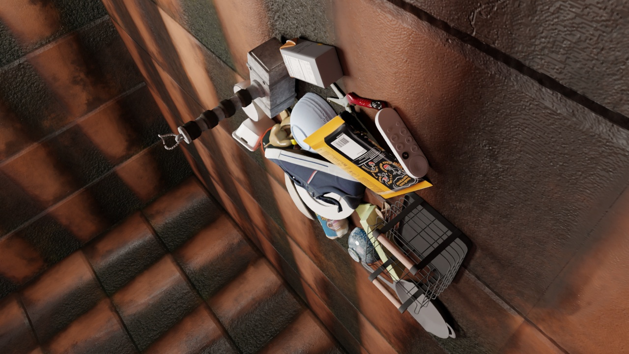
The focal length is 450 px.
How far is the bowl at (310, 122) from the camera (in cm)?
102.2
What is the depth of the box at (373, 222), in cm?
111.8
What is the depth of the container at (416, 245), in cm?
92.7
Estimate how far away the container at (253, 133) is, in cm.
129.1
